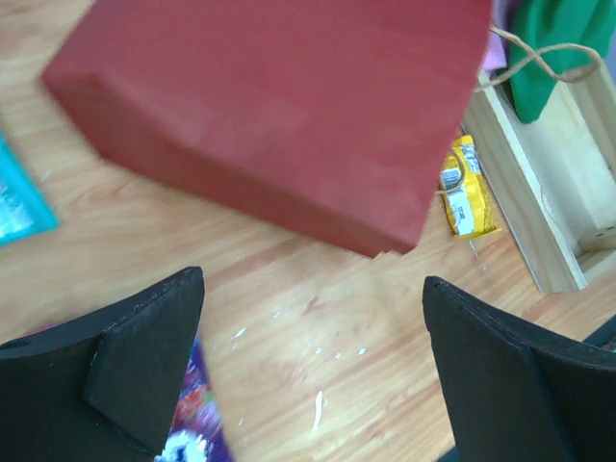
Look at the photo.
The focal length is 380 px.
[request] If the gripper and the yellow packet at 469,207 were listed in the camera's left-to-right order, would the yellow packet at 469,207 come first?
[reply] no
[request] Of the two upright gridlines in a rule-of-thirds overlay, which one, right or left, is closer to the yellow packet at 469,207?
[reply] right
